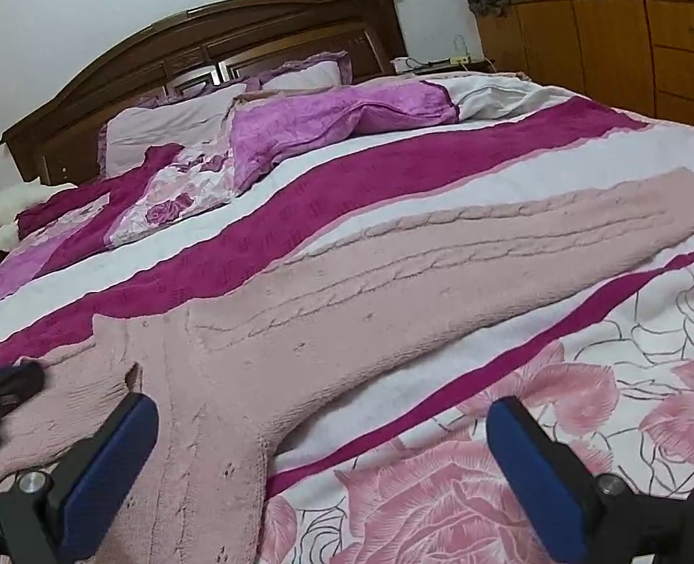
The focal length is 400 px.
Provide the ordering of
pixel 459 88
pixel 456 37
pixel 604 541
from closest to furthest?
pixel 604 541
pixel 459 88
pixel 456 37

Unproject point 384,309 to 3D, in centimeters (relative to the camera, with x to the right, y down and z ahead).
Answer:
(2.3, 1.7, 24.5)

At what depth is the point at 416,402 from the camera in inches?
7.36

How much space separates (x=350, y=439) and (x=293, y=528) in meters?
0.053

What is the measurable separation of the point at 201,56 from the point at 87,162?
725 mm

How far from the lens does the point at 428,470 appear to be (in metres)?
0.156

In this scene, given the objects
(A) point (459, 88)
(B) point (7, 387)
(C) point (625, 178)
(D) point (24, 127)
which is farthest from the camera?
(D) point (24, 127)

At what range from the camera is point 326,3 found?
1.547 m

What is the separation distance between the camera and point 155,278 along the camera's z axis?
465 millimetres

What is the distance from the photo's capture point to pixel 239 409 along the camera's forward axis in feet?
0.757

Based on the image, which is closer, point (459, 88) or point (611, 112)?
point (611, 112)

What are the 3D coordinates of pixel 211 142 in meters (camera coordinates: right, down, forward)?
(-0.383, -0.402, 1.041)

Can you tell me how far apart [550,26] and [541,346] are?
5.856ft

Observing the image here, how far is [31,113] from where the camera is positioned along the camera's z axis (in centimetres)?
137.5

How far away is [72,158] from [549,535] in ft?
6.698

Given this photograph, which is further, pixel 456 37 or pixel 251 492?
pixel 456 37

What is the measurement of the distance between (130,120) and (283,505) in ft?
5.848

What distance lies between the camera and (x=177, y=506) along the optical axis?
18.3 cm

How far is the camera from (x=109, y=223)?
717 millimetres

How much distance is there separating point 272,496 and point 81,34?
211.7 cm

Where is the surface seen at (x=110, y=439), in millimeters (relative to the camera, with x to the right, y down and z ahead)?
(-57, 38, 78)

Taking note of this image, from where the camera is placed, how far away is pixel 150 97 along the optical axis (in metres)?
1.515

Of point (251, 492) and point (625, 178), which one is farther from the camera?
point (625, 178)
